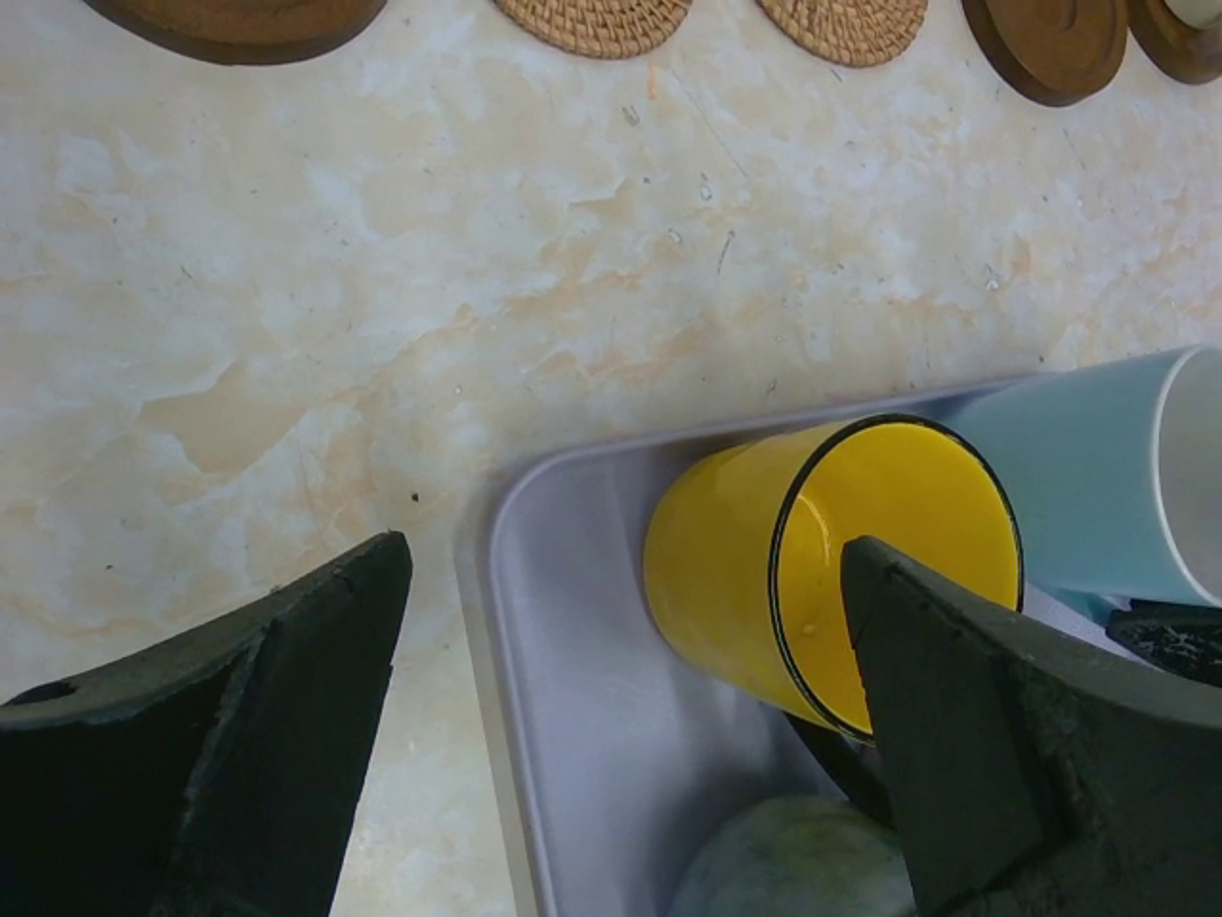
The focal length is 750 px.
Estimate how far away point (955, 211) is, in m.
0.34
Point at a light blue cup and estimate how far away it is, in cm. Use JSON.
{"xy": [1104, 453], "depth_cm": 22.9}
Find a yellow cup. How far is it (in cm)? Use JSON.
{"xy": [749, 533], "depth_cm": 19.3}
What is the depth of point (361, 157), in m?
0.23
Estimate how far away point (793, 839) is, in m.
0.22
